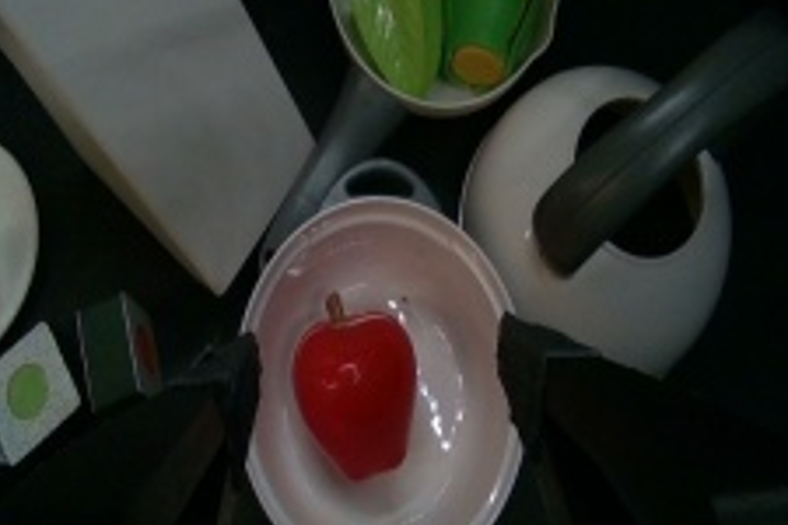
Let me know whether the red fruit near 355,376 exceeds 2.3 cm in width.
yes
